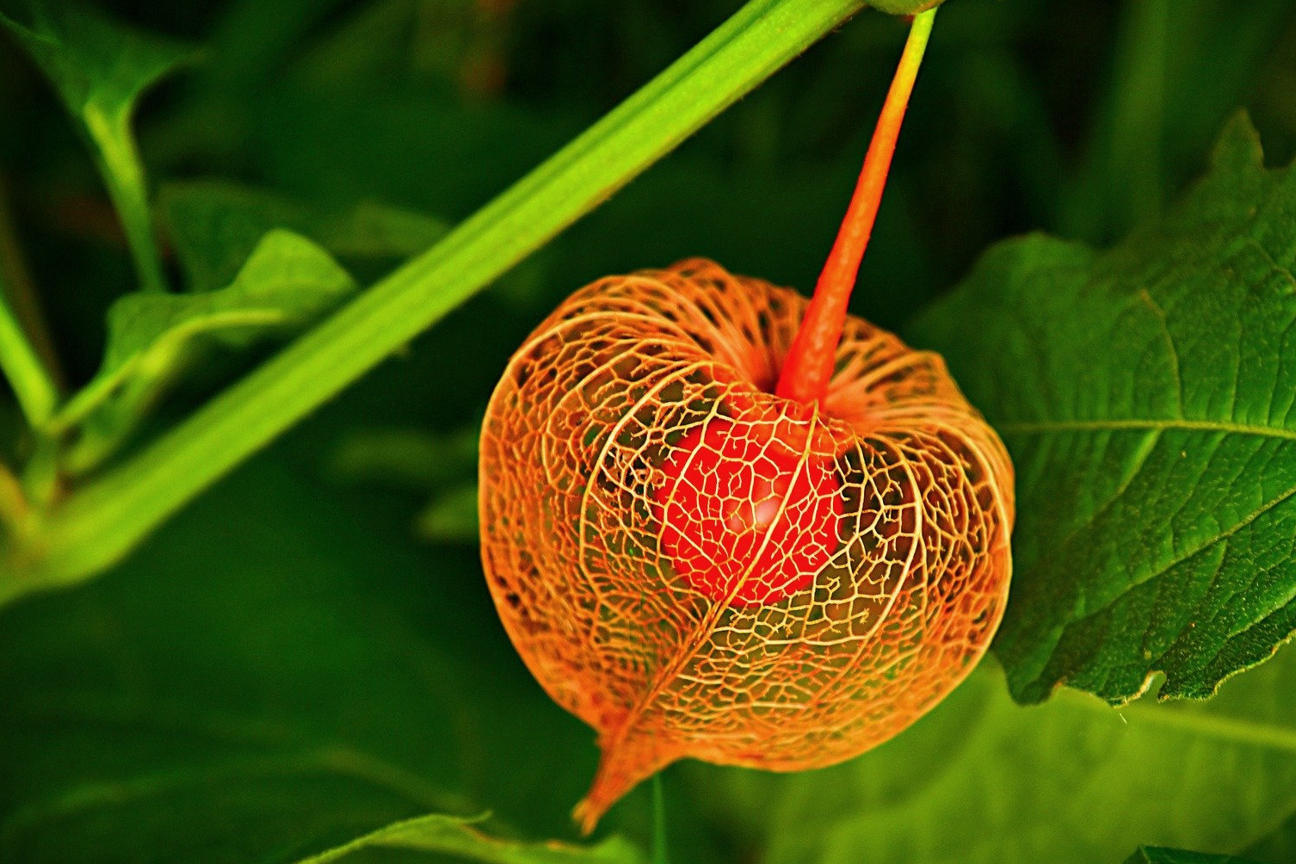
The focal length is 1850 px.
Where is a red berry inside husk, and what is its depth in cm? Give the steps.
Pixel: (749, 511)
Edges: (682, 439), (813, 583)
Size in the image = sqrt((813 - 682)^2 + (583 - 439)^2) = 195 px
True size: about 1.6 cm
Distance from the camera = focal length * true size / size in the image = 1850 * 1.6 / 195 = 15.2 cm
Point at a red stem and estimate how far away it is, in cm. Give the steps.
Pixel: (851, 238)
Edges: (798, 398), (930, 10)
Size in the image = sqrt((930 - 798)^2 + (398 - 10)^2) = 410 px
True size: about 3.4 cm
Distance from the camera = focal length * true size / size in the image = 1850 * 3.4 / 410 = 15.3 cm
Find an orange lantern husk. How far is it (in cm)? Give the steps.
Pixel: (738, 513)
Edges: (587, 830), (917, 23)
Size in the image = sqrt((917 - 587)^2 + (830 - 23)^2) = 872 px
True size: about 7.5 cm
Distance from the camera = focal length * true size / size in the image = 1850 * 7.5 / 872 = 15.9 cm
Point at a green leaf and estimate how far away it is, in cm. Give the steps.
Pixel: (194, 323)
Edges: (56, 422), (324, 253)
Size in the image = sqrt((324 - 56)^2 + (422 - 253)^2) = 317 px
True size: about 3.0 cm
Distance from the camera = focal length * true size / size in the image = 1850 * 3.0 / 317 = 17.5 cm
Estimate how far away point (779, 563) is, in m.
0.15
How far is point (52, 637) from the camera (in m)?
0.21
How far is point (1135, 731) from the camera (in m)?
0.20
